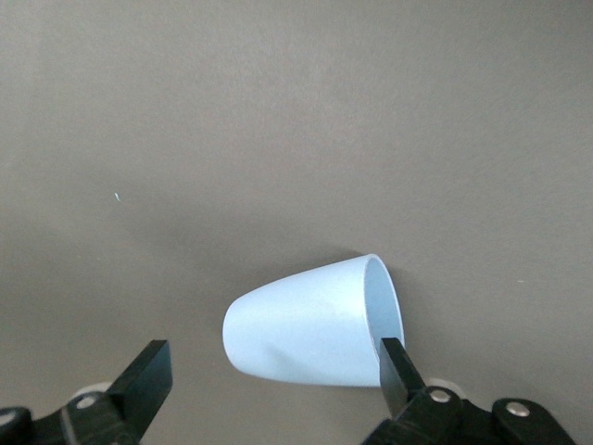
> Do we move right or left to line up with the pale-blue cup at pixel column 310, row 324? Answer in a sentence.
The lateral correction needed for the pale-blue cup at pixel column 310, row 324 is to the right.
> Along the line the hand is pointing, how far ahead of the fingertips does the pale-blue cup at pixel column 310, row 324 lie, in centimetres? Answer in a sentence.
The gripper's remaining advance to be level with the pale-blue cup at pixel column 310, row 324 is 3.2 cm.
